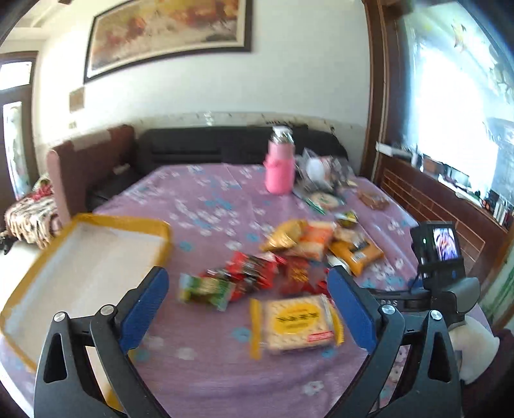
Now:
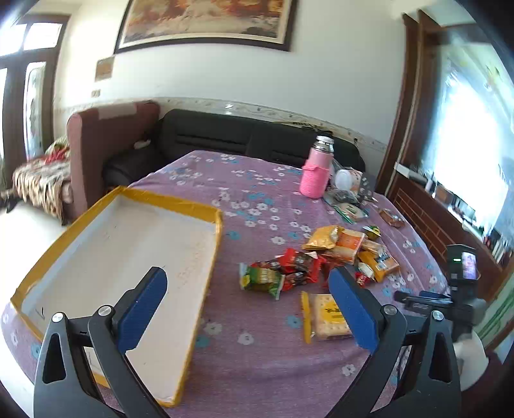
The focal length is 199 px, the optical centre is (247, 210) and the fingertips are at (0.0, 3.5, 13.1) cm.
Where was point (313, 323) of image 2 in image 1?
[263, 335]
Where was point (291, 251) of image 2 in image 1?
[240, 256]
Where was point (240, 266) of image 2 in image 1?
[182, 278]
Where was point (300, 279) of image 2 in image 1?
[252, 286]
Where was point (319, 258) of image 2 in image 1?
[276, 259]
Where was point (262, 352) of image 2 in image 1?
[202, 369]
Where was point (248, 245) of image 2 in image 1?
[201, 255]
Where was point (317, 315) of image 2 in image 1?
[268, 326]
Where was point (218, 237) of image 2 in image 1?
[165, 250]
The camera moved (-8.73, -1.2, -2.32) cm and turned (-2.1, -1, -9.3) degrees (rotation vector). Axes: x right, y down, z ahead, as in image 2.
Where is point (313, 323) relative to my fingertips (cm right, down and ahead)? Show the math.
Same point in image 1: (263, 335)
Lens distortion: too large to triangulate
Depth by eye ≈ 22.4 cm
Right of the camera ≈ 8.8 cm
Down from the camera ≈ 15.0 cm
Offset = (right, down, depth) - fingertips = (8.8, 15.0, 22.4) - (0.0, 3.5, 13.1) = (8.8, 11.5, 9.3) cm
Between the fingers? no
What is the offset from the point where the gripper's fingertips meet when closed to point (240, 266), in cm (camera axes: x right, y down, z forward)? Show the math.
Same point in image 1: (182, 278)
Lens distortion: too large to triangulate
Depth by eye ≈ 29.2 cm
Right of the camera = (x - centre x) · depth / focal length = (240 - 247) · 29.2 / 199 = -1.0 cm
Down from the camera = (y - centre y) · depth / focal length = (266 - 210) · 29.2 / 199 = 8.2 cm
Offset = (right, down, depth) - fingertips = (-1.0, 8.2, 29.2) - (0.0, 3.5, 13.1) = (-1.0, 4.7, 16.1) cm
Between the fingers? no
